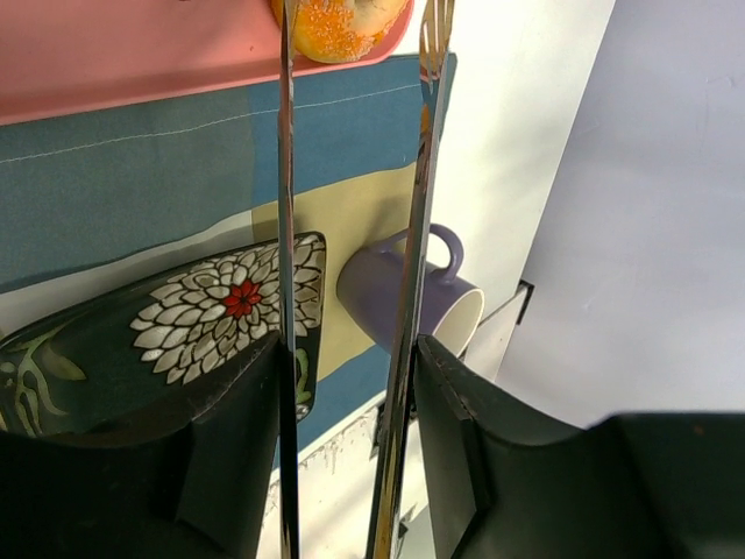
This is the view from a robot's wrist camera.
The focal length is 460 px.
* **required lateral move for the dark floral plate at [176, 338]:** Left.
* **the orange bun at [339, 26] side-to-side offset from the fingertips:** Left by 10 mm.
* **distance camera to the orange bun at [339, 26]:** 225 mm.
* **fingers to the dark floral plate at [176, 338] forward along the tool axis:** 69 mm.
